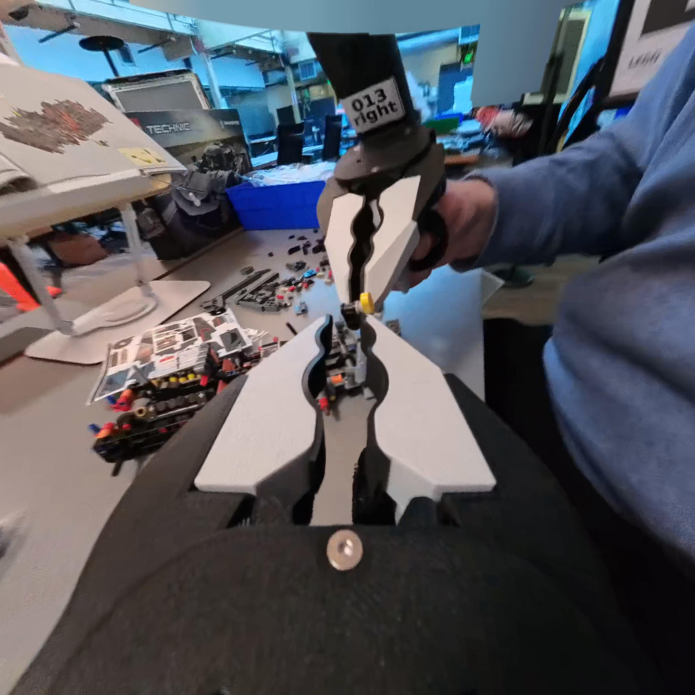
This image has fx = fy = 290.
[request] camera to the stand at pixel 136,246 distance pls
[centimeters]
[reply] The camera is 46.3 cm from the stand at pixel 136,246.
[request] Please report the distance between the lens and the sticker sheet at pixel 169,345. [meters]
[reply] 0.369 m.
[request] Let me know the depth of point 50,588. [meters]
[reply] Looks like 0.173 m.
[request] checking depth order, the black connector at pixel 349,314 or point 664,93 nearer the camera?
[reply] The black connector at pixel 349,314, by the look of it.
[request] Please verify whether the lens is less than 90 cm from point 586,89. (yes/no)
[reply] no
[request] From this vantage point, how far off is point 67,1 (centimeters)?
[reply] 447.0 cm or so.
